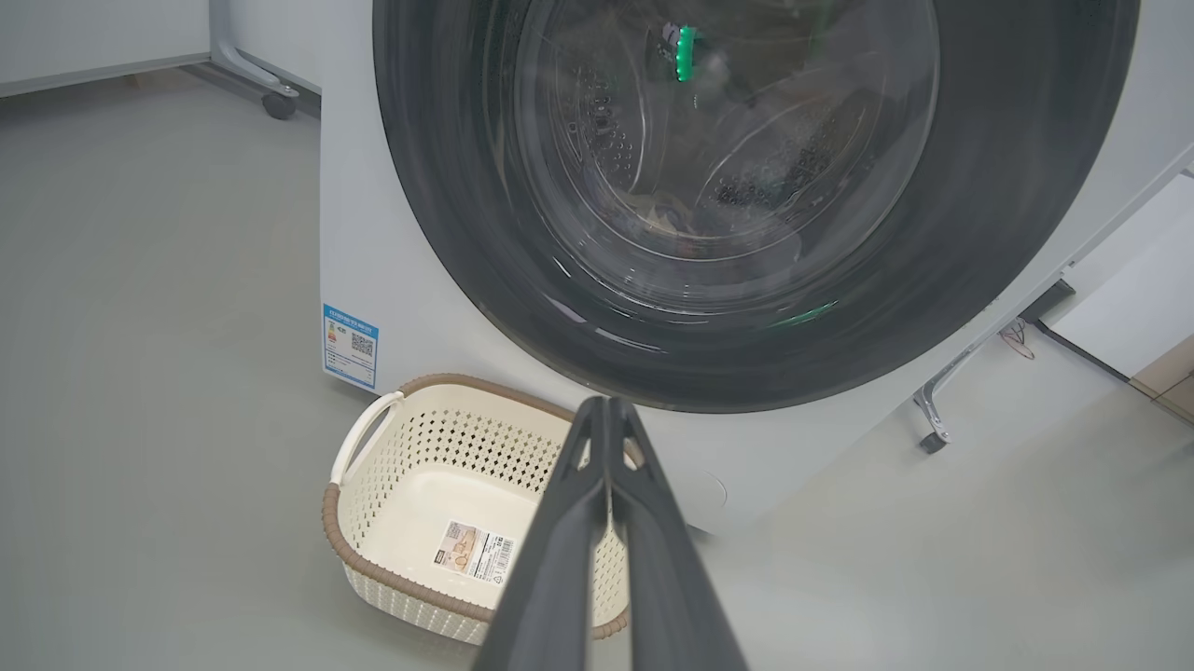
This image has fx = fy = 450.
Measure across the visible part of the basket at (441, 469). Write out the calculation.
Actual size ≈ 24.0 cm
Edge pixels: (384, 610), (478, 379)
Apparent size = sqrt((478 - 384)^2 + (610 - 379)^2) = 249 px
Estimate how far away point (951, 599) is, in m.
0.858
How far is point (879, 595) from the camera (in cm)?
76.8
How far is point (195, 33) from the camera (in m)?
0.817
